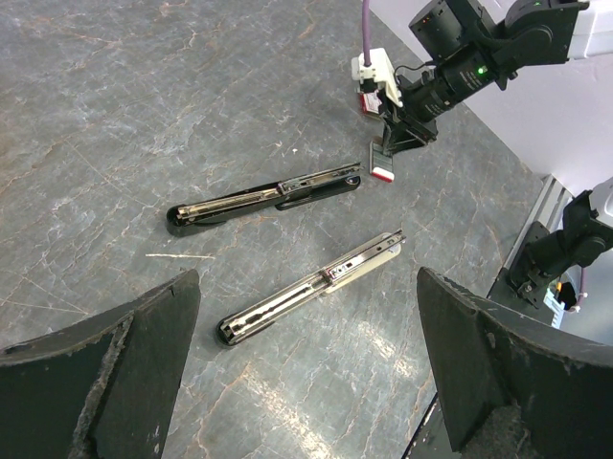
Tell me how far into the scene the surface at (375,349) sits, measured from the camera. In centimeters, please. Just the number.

43.9

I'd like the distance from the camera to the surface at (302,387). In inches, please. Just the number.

15.0

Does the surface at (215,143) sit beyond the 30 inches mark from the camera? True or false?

False.

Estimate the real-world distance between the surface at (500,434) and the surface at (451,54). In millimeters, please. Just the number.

459

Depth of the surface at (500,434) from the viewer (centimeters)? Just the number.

8.4

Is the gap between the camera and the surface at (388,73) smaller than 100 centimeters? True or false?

True.

